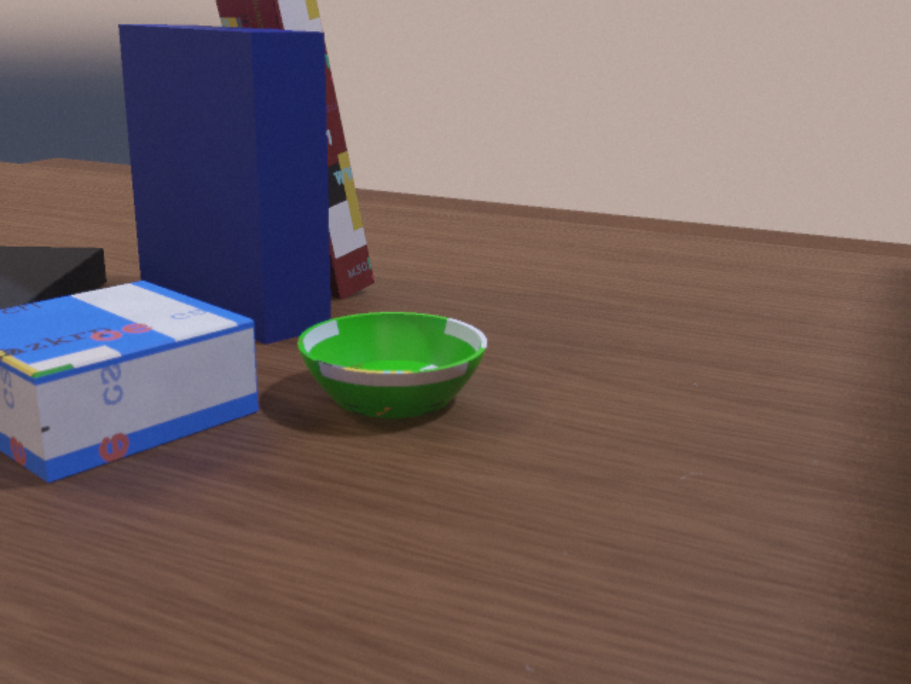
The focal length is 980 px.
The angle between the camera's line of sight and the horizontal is 19°.
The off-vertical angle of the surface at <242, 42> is 0°.
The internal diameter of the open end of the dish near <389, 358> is 6.2 cm.
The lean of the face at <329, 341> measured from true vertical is 26°.
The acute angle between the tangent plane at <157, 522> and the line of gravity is 90°.
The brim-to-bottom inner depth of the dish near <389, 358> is 1.6 cm.
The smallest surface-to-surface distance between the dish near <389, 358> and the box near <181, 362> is 1.5 cm.
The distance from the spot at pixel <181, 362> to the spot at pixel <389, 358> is 8.8 cm.
